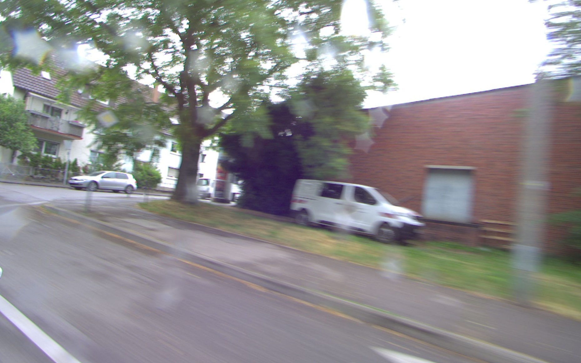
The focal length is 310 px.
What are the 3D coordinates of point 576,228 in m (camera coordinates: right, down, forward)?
(8.59, 1.37, 9.20)

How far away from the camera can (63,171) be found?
22689 millimetres

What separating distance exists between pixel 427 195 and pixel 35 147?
26272mm

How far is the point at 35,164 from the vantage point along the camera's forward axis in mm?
20366

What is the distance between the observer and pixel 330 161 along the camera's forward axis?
418 inches

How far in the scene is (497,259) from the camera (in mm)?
9061

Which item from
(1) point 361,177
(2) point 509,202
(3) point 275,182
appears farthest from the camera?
(3) point 275,182

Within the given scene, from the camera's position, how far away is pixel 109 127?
376 inches

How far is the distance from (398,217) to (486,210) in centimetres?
459

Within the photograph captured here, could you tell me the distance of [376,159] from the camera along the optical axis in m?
14.6

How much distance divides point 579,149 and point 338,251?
971cm

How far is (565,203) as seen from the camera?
428 inches

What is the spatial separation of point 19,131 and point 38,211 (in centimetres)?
1414

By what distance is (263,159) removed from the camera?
1635cm

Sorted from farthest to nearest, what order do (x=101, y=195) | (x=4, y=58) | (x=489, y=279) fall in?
(x=101, y=195) > (x=4, y=58) > (x=489, y=279)

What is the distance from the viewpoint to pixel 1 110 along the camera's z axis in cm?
1952

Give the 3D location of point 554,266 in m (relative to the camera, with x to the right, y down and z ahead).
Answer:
(8.11, 2.53, 9.36)

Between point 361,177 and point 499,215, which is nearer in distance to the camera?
point 499,215

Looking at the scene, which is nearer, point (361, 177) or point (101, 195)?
point (361, 177)

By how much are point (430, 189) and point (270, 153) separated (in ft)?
26.0

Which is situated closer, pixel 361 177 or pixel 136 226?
pixel 136 226

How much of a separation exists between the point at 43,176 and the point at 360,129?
22097mm

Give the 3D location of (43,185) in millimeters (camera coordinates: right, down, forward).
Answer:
(-16380, 259, 20457)
